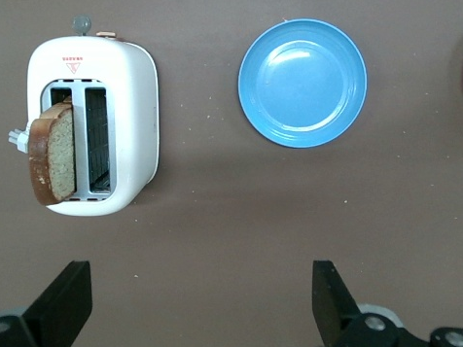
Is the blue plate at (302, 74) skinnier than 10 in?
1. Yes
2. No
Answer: 1
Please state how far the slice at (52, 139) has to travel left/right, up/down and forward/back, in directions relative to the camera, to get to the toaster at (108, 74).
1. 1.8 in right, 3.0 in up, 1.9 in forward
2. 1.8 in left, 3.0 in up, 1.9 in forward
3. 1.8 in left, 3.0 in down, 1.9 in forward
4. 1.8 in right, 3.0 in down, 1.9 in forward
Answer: 1
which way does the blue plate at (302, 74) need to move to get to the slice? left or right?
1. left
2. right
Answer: 1
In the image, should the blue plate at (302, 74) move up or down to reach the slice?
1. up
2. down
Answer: 2
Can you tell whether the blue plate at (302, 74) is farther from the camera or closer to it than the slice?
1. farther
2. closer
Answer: 1
